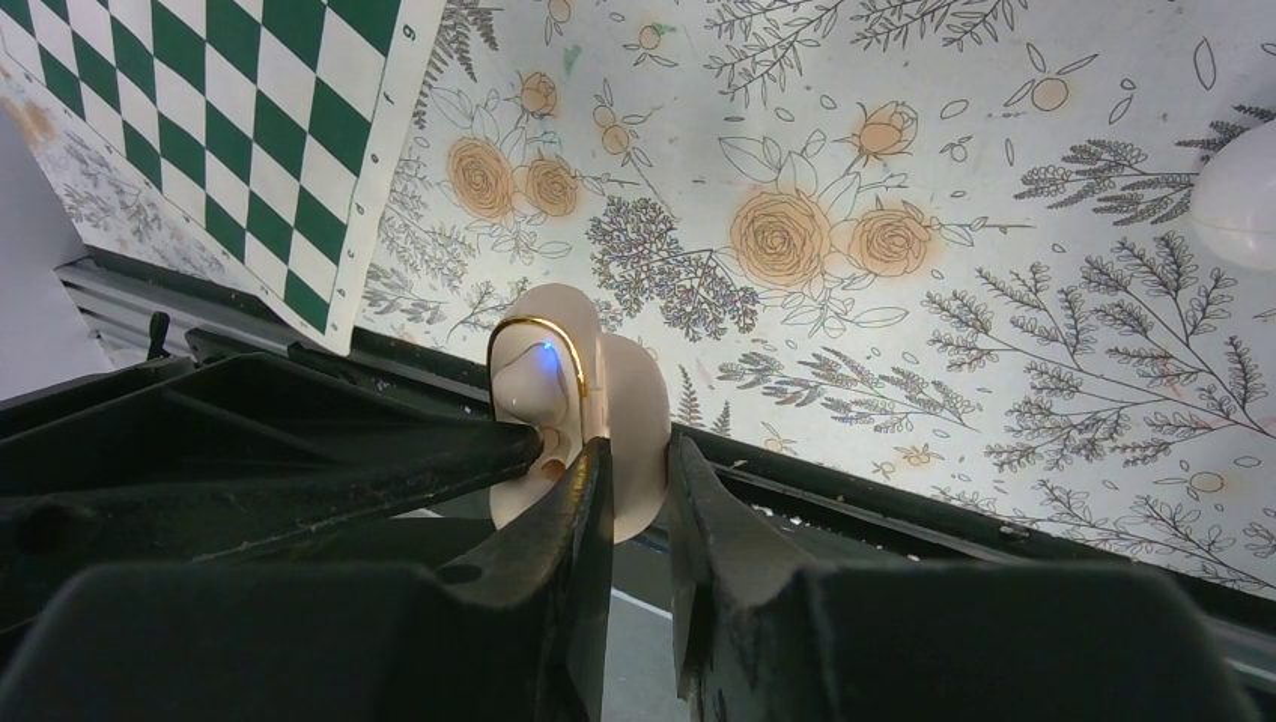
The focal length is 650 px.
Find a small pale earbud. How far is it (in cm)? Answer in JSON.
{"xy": [528, 394], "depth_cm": 14.4}
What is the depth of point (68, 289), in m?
0.630
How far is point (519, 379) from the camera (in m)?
0.144
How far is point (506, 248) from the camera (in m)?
0.325
